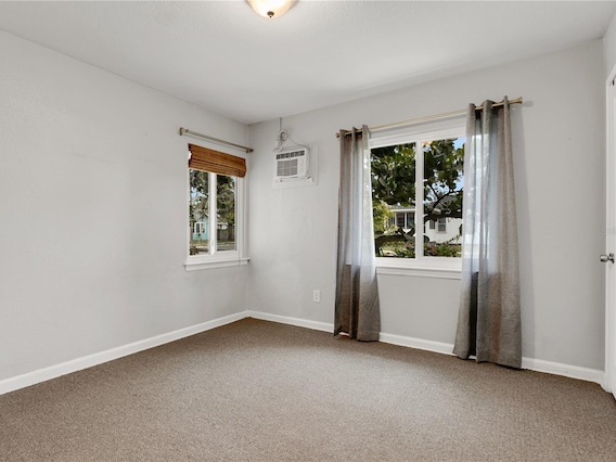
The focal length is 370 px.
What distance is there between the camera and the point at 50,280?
2.61 metres

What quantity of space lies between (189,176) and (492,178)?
2825 millimetres

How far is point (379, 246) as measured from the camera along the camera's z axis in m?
3.77

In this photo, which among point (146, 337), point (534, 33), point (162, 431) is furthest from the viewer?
point (146, 337)

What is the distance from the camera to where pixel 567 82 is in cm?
279

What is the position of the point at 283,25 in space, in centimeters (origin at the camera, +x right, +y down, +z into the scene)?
(-16, -133, 240)

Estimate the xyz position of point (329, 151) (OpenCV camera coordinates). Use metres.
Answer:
(0.22, -0.84, 3.93)

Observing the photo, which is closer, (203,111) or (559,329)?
(559,329)

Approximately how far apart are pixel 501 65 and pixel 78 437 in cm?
379

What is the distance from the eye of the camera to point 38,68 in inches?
101

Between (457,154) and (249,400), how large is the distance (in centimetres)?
264

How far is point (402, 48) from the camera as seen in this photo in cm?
273

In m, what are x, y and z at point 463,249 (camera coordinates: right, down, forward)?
(1.26, 0.15, 3.08)

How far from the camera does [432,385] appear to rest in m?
2.58

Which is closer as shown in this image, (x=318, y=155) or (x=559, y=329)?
(x=559, y=329)

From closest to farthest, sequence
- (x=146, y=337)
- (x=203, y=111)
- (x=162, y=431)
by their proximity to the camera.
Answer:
(x=162, y=431), (x=146, y=337), (x=203, y=111)

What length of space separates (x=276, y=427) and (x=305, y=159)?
2737mm

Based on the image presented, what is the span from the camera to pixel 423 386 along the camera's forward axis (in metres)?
2.56

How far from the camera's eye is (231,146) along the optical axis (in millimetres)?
4251

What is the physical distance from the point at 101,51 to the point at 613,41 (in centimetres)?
346

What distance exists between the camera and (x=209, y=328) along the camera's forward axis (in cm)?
393

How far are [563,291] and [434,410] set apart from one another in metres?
1.41

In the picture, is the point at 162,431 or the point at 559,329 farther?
the point at 559,329
